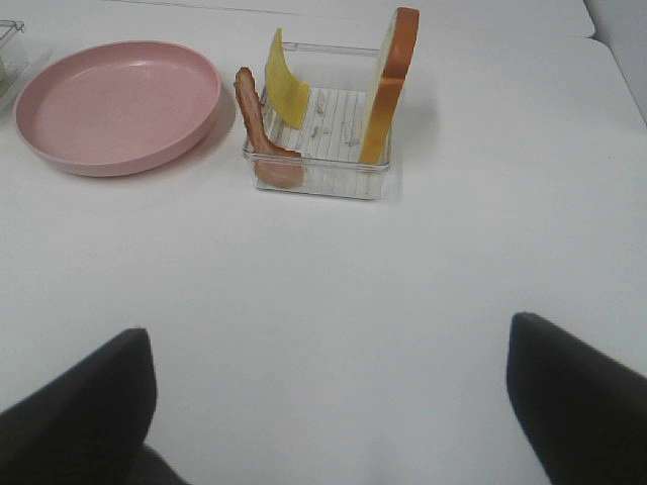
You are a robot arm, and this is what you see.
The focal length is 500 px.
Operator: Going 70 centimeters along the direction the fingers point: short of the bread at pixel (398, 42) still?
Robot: no
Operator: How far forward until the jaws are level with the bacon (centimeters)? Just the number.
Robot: 34.9
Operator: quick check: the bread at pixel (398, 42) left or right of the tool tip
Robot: right
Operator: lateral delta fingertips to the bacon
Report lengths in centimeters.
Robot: left 3.3
